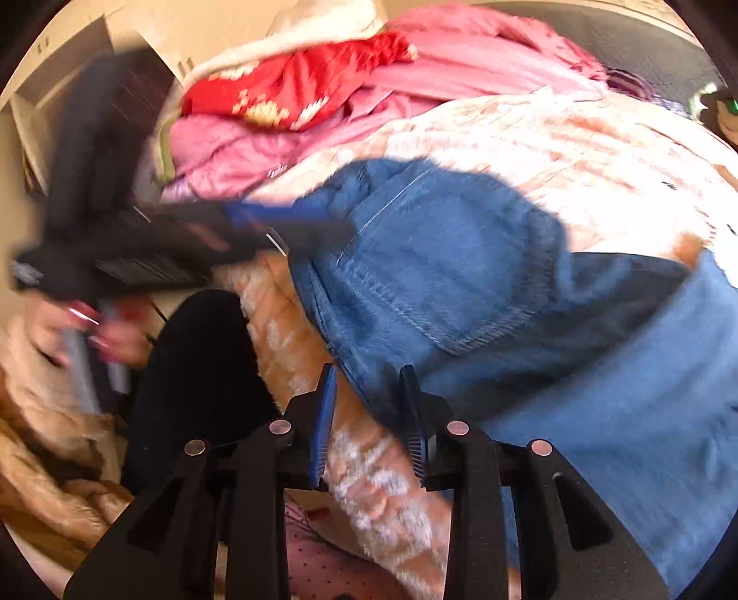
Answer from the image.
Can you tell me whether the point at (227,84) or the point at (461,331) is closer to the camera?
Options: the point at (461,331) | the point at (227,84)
the point at (461,331)
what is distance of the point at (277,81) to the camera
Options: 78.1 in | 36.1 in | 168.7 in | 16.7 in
16.7 in
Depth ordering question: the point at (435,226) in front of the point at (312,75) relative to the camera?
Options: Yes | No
Yes
